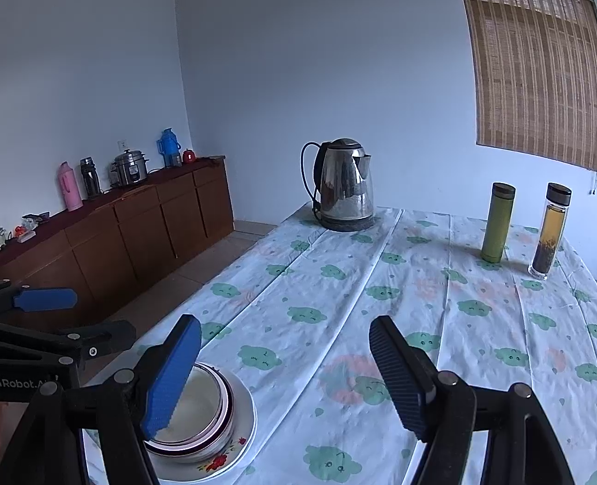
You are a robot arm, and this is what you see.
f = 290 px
> Could you figure out which of pixel (473, 238) and pixel (184, 268) is farther away?
Pixel (184, 268) is the more distant one.
> How far are pixel (468, 121) and pixel (473, 238) from each other?
~1.31 metres
> How far is pixel (468, 121) from me, looking through this camera?
That's 1.52 metres.
> Please estimate how far pixel (474, 97) lies from pixel (187, 474).
It's about 2.13 metres.
> Need depth of pixel (474, 97) from the camera.
Depth: 1.42 metres.
